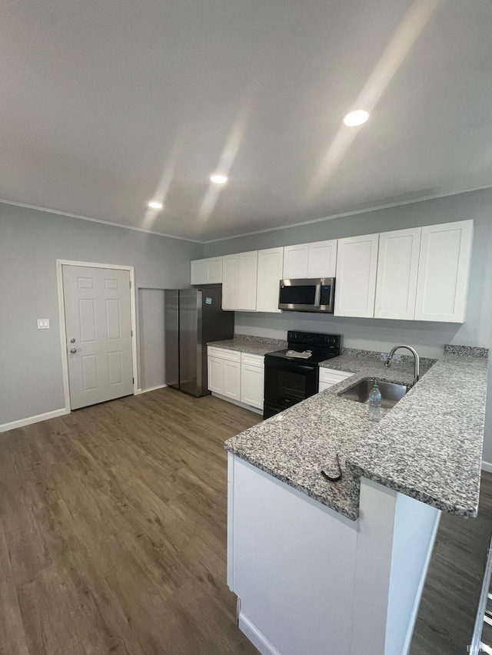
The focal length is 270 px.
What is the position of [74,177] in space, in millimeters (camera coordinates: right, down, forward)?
(-1522, -1328, 2389)

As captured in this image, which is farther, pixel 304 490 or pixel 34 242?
pixel 34 242

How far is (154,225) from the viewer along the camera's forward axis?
13.1ft

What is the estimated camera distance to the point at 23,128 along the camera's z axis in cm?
168

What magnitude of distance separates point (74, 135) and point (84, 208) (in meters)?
1.73

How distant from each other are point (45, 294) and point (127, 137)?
2492 mm

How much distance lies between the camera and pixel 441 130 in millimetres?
1636

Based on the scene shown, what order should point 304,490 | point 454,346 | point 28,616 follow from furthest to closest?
point 454,346 → point 28,616 → point 304,490

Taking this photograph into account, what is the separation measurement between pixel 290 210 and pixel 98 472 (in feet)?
11.3

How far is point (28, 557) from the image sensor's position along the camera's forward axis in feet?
5.47

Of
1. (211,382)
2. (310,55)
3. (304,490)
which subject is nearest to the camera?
(304,490)

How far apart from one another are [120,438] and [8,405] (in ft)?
4.65

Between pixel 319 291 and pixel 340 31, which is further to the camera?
pixel 319 291

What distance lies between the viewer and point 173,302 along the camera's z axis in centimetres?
446

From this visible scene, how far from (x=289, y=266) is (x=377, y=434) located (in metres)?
2.78

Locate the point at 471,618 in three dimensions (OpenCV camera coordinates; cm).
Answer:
(117, 152, 140)

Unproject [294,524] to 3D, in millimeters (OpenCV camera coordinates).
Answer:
(181, 745, 1017)

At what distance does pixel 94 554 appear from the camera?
1690mm

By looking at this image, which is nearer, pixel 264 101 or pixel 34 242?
pixel 264 101

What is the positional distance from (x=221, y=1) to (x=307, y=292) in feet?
8.45

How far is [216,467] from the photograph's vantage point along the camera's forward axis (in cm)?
256

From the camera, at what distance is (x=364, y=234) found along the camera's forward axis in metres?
3.18

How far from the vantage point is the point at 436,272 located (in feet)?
8.04
